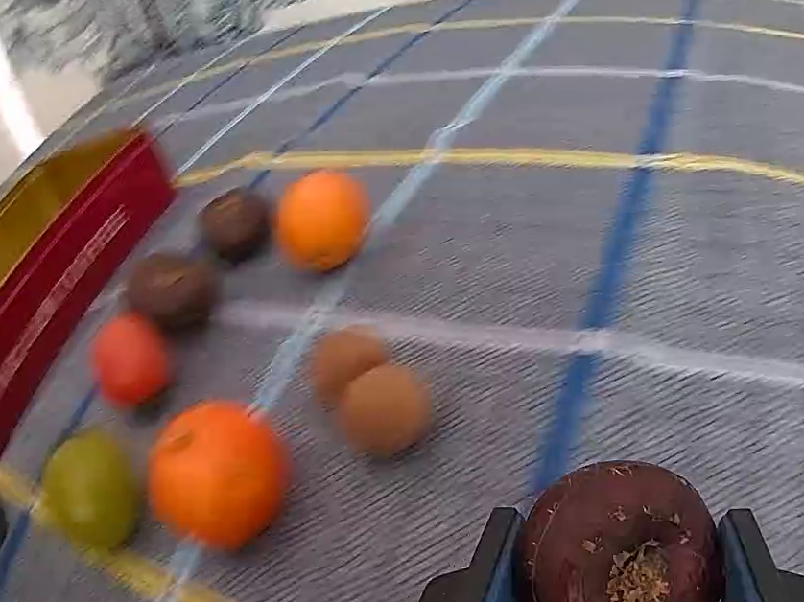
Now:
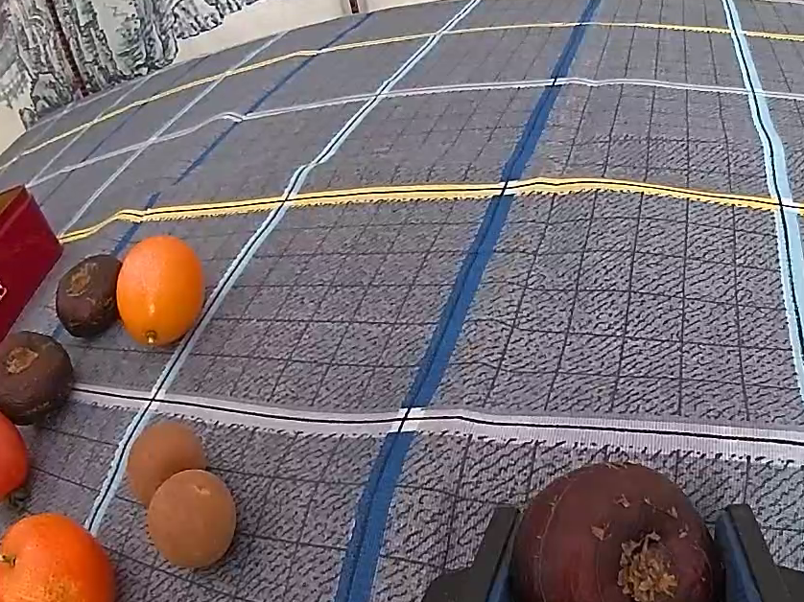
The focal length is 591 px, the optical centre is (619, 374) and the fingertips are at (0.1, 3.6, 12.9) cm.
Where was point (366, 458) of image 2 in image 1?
[552, 370]
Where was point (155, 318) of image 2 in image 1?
[329, 241]
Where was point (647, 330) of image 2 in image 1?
[777, 283]
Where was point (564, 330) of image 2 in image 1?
[710, 278]
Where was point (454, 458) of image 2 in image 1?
[633, 375]
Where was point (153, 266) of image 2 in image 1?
[326, 193]
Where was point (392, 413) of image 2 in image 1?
[573, 334]
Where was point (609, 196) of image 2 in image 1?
[733, 174]
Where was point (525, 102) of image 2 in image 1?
[647, 88]
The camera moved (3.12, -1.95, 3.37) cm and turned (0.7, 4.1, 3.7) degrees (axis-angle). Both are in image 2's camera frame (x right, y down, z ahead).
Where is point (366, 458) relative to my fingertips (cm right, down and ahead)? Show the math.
Same point in image 1: (552, 370)
Lens distortion: too large to triangulate
Depth ≈ 14.1 cm
Right of the camera ≈ -6.5 cm
Down from the camera ≈ 2.2 cm
Offset = (right, down, depth) − fingertips = (-6.5, 2.2, 14.1) − (0.1, 3.6, 12.9) = (-6.6, -1.4, 1.2) cm
Between the fingers? no
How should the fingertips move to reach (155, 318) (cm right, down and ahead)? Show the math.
Same point in image 1: (329, 241)
Lens distortion: too large to triangulate
Depth ≈ 15.4 cm
Right of the camera ≈ -15.7 cm
Down from the camera ≈ -1.9 cm
Offset = (right, down, depth) − fingertips = (-15.7, -1.9, 15.4) − (0.1, 3.6, 12.9) = (-15.8, -5.5, 2.5) cm
Between the fingers? no
